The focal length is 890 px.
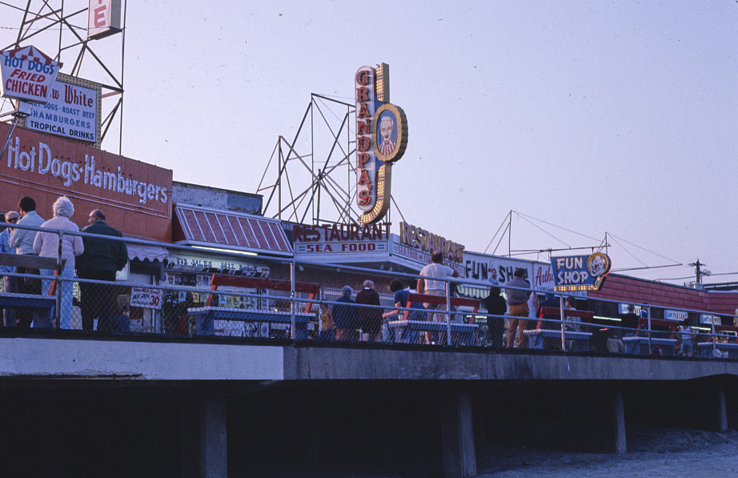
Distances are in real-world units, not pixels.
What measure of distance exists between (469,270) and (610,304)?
27.9ft

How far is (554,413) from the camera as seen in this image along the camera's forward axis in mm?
20000

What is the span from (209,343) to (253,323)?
934 mm

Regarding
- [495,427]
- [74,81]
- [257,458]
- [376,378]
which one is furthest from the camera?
[74,81]

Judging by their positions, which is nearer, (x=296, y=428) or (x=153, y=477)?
(x=153, y=477)

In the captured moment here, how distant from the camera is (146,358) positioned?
10055 mm

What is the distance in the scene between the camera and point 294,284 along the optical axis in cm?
1169

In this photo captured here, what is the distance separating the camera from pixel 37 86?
55.8 ft

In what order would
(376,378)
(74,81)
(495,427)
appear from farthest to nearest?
1. (74,81)
2. (495,427)
3. (376,378)

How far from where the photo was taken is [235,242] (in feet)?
80.8

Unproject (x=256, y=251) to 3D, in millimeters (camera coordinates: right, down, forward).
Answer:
(-3149, 359, 24938)

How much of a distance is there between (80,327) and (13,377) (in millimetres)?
986

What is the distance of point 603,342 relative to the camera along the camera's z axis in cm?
1777

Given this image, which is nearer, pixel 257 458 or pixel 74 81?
pixel 257 458

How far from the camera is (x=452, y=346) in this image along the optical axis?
45.9 feet

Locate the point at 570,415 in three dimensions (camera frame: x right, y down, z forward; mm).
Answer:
(4485, 3923, 19844)

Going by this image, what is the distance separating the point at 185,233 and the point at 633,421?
12.7 m

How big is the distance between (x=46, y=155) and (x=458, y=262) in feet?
57.4

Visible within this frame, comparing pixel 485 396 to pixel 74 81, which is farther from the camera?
pixel 74 81

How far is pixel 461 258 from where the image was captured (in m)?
33.6

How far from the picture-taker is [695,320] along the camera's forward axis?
41562 millimetres

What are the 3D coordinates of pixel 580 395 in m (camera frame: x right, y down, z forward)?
(4.74, 3.51, 19.94)

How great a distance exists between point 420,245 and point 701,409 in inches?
429
